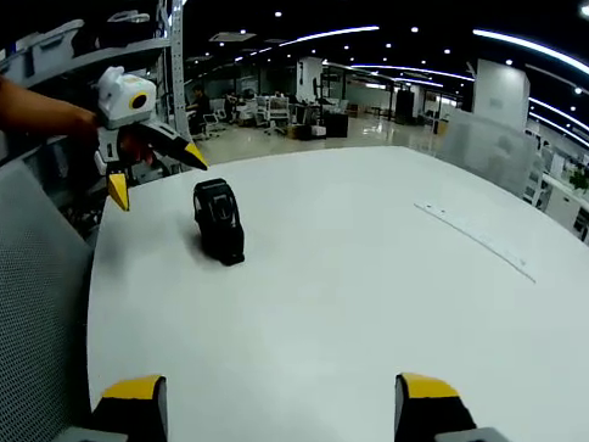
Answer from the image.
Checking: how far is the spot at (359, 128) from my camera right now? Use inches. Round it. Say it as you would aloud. two hundred two inches
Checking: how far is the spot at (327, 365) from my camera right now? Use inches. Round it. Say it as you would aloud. seven inches
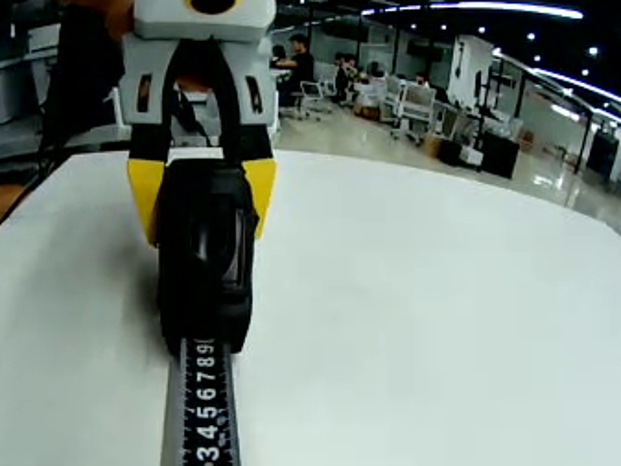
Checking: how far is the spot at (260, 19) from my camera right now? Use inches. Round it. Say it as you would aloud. eight inches
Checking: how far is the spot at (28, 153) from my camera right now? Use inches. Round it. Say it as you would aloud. thirty-six inches
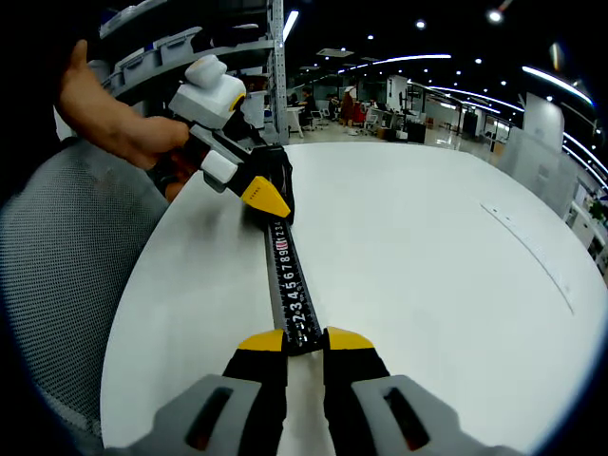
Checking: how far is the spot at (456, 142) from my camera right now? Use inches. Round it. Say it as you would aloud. one hundred forty-nine inches
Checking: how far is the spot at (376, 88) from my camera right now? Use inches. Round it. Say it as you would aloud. one hundred eighty-three inches
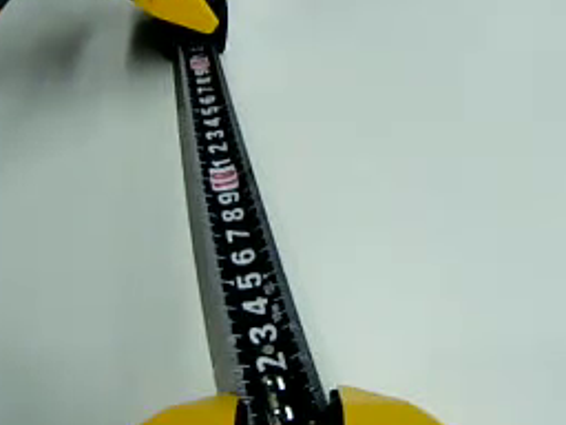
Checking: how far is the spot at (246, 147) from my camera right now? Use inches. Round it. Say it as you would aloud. nine inches
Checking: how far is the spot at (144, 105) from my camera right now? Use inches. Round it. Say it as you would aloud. ten inches
